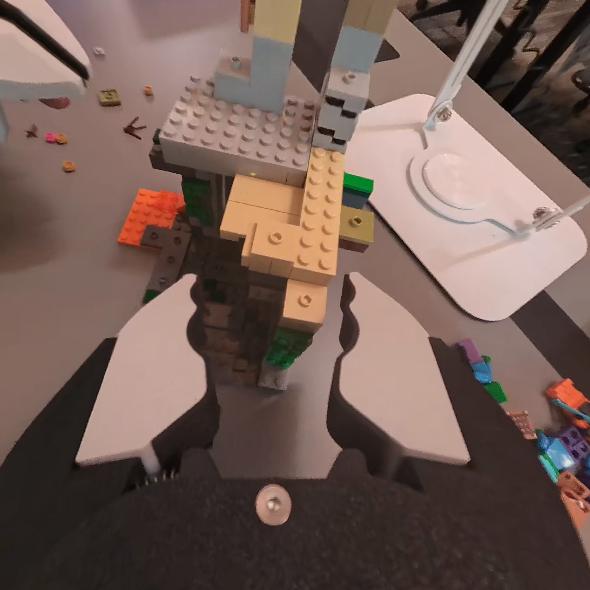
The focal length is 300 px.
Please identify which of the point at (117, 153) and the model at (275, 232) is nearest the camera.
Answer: model at (275, 232)
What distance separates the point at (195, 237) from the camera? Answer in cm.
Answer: 20.2
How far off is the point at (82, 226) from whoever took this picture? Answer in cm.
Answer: 20.0
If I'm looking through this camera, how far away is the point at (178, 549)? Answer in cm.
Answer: 4.3
